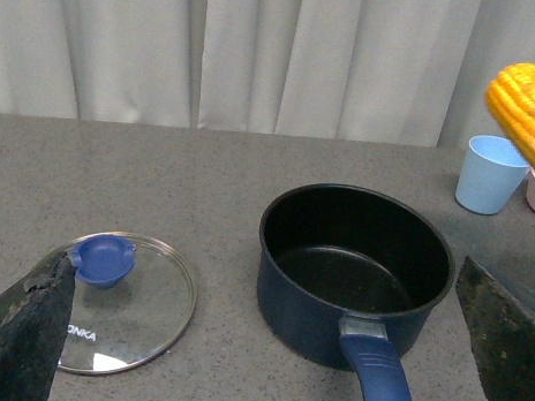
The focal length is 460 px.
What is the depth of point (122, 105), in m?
0.735
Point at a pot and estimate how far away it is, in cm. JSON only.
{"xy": [356, 269], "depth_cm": 47.8}
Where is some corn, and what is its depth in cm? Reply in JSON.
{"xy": [526, 101], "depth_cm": 35.1}
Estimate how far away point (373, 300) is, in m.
0.445
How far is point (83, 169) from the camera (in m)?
0.622
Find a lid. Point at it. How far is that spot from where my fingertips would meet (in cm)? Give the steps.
Where the fingertips would meet: pixel (266, 268), depth ~ 10.2 cm
Lid: pixel (134, 303), depth ~ 43.2 cm
Ahead = object depth - fingertip depth = 43.2 - 10.2 = 33.0 cm
Right of the fingertips ~ -9.0 cm
Down from the fingertips ~ 9.3 cm
Distance = sqrt(ahead**2 + right**2 + down**2) = sqrt(33.0**2 + (-9.0)**2 + 9.3**2) = 35.4 cm
